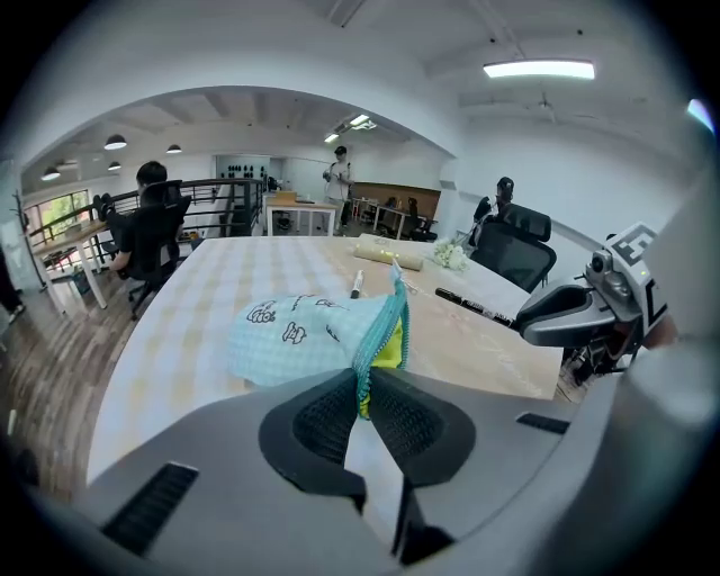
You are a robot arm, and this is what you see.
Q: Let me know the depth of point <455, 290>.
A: about 45.5 cm
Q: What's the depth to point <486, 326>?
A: about 32.9 cm
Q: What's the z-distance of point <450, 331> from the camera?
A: about 29.9 cm
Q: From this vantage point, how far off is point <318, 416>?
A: about 6.9 cm
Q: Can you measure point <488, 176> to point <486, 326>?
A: about 361.9 cm
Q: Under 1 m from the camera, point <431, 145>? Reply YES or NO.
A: NO
